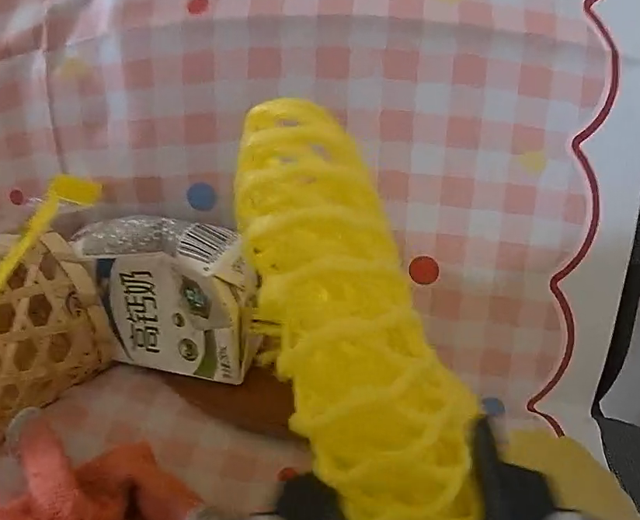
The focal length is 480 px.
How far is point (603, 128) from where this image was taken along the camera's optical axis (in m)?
0.19

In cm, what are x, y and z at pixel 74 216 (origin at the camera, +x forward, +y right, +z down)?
(24.7, -14.0, -2.8)

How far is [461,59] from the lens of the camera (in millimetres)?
195

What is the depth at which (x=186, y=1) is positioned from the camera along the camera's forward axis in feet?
0.64

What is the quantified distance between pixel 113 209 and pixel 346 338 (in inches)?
7.92

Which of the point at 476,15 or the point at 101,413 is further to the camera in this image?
the point at 101,413

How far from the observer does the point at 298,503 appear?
0.08 meters

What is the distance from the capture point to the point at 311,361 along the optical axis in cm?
8.6

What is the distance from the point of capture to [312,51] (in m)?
0.20

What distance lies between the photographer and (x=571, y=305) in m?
0.22

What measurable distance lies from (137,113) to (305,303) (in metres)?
0.18

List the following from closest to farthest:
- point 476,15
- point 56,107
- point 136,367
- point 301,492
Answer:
1. point 301,492
2. point 476,15
3. point 56,107
4. point 136,367

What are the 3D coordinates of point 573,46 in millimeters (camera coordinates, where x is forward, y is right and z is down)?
(184, 111, -104)

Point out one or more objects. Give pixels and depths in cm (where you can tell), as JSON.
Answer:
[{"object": "milk carton", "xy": [177, 309], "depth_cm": 22.6}, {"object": "yellow foam fruit net", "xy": [363, 356]}]

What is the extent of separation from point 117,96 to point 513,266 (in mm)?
215

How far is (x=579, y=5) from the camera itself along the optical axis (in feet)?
0.58

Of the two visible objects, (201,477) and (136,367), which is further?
(136,367)
